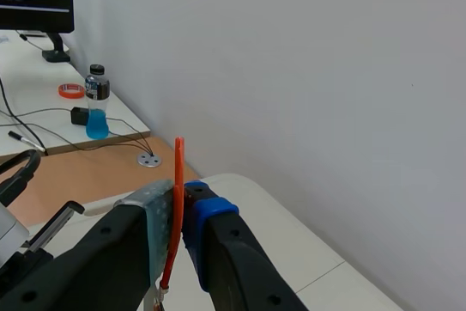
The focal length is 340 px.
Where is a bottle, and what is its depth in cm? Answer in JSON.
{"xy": [98, 85], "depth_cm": 93.6}
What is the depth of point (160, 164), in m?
1.01
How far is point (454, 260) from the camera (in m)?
0.53
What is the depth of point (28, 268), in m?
0.21
